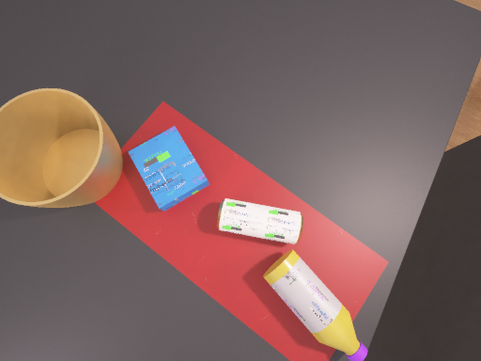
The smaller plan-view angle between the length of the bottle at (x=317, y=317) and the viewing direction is 42 degrees.
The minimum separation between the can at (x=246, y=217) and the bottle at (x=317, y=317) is 0.3 in.
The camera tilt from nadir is 13 degrees.
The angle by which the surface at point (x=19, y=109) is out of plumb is 3 degrees.
